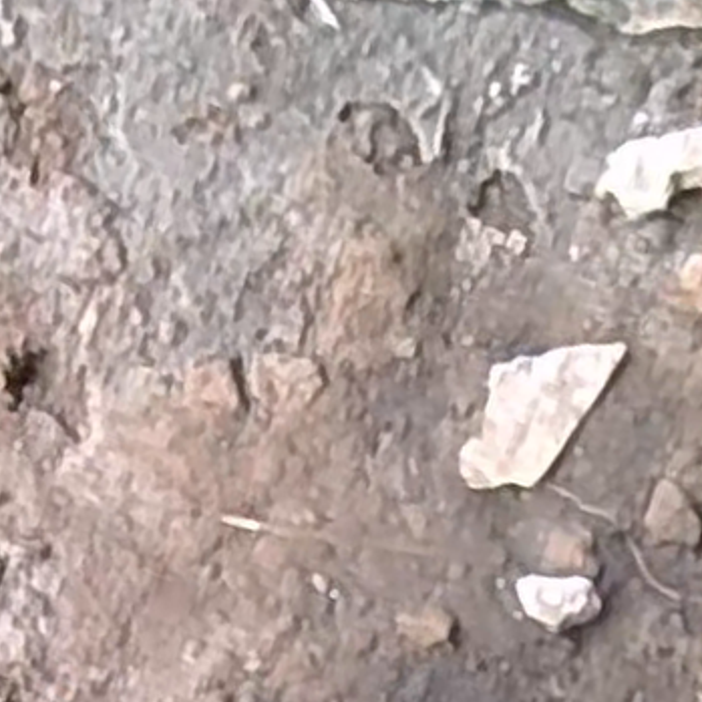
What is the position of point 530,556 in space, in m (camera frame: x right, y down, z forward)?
(0.069, 0.080, 0.551)

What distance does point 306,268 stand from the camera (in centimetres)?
57.9

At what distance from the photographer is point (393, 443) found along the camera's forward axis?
567 millimetres

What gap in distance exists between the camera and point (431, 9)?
2.029 ft

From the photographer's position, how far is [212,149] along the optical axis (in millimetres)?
586

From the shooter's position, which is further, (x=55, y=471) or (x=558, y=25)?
(x=558, y=25)

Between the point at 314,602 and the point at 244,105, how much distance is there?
0.206 meters

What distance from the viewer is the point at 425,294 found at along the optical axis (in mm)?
584

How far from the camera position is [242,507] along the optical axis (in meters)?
0.556

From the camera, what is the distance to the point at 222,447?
0.560m

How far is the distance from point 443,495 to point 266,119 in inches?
6.74

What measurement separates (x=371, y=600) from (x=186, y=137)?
202 mm

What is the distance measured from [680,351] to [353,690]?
195 millimetres

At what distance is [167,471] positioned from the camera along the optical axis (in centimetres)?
55.9

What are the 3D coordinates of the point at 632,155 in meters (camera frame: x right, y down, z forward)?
(0.115, -0.080, 0.598)

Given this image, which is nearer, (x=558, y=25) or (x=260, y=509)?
(x=260, y=509)

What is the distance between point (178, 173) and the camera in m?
0.581

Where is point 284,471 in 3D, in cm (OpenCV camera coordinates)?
(-2.6, 4.8, 55.9)

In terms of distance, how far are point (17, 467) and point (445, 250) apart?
19.6 cm

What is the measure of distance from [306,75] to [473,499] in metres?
0.191
